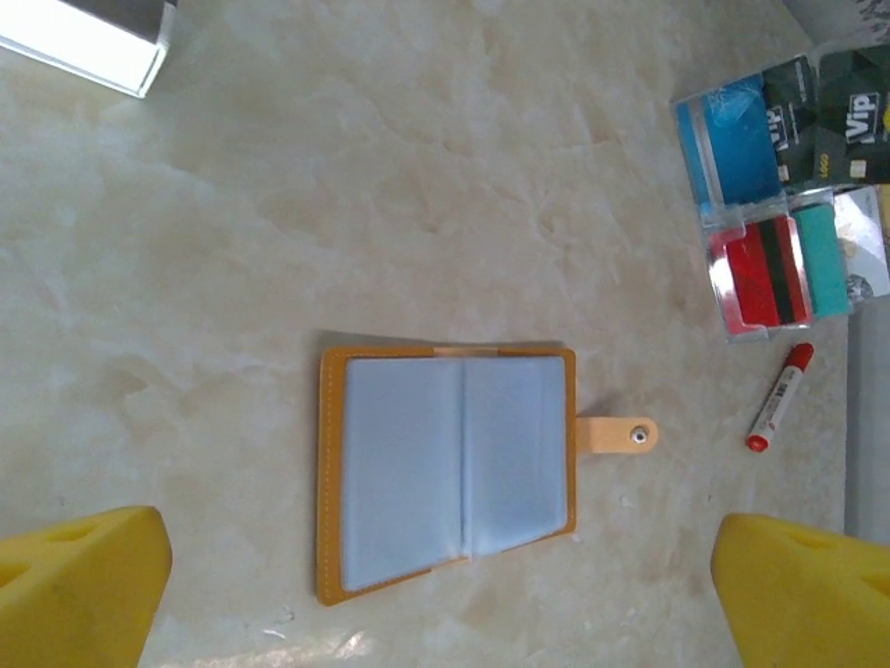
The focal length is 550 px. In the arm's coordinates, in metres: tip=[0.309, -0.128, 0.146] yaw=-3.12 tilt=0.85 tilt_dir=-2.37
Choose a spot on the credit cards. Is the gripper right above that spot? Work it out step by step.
Credit cards: pixel (779, 195)
Where the gripper would land: (202, 454)
Offset right in the image ≈ 0.379 m
Offset up in the image ≈ 0.165 m
Image right, in the arm's axes = (cos(yaw), sin(yaw)) = (cos(-3.12), sin(-3.12)) = (-1.000, -0.022)
Image up, in the arm's axes = (-sin(yaw), cos(yaw)) = (0.022, -1.000)
Move = offset right * image right + offset up * image up = 0.379 * (-1.000, -0.022) + 0.165 * (0.022, -1.000) = (-0.375, -0.173) m
Target = tip + move = (0.309, -0.128) + (-0.375, -0.173) = (-0.066, -0.301) m
Length of the move = sqrt((-0.375)^2 + (-0.173)^2) = 0.413 m
Lined up (within 0.02 m)? 0.413 >= 0.02, so no
